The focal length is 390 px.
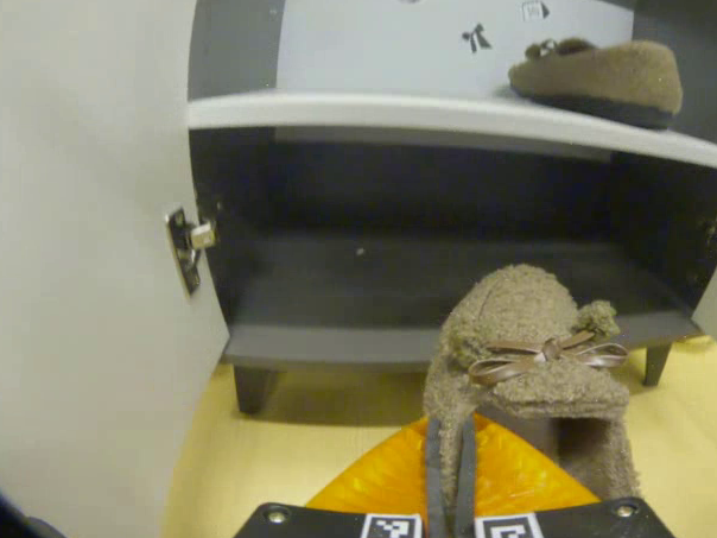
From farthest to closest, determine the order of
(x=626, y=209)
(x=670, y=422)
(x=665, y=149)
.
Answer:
(x=626, y=209) → (x=670, y=422) → (x=665, y=149)

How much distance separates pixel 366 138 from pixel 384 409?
0.943 ft

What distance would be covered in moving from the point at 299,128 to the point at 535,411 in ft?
1.16

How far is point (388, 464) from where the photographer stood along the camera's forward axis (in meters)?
0.11

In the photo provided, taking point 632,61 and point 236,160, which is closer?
point 632,61

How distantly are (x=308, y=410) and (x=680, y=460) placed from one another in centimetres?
30.0

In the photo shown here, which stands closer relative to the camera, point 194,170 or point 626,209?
point 194,170

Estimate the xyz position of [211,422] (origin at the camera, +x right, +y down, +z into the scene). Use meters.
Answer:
(-0.124, 0.140, 0.270)

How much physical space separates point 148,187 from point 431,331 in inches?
7.30

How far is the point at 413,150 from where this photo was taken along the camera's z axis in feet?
1.21

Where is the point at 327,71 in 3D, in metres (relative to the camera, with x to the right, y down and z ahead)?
(-0.048, -0.256, 0.387)

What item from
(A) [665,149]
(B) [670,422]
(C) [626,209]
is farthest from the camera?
(C) [626,209]

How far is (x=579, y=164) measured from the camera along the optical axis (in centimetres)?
35.9

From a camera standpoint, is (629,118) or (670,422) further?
(670,422)

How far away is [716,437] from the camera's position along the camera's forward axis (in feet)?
0.59

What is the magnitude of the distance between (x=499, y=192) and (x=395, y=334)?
0.806 ft

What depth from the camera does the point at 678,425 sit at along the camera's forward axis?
206 mm

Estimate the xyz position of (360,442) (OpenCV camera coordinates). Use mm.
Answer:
(-5, 145, 255)

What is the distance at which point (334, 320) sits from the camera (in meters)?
0.25

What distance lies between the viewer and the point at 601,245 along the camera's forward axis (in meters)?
0.33

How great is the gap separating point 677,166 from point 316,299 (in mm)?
335

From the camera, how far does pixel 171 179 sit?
18.2 cm

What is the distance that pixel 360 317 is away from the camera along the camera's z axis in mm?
248
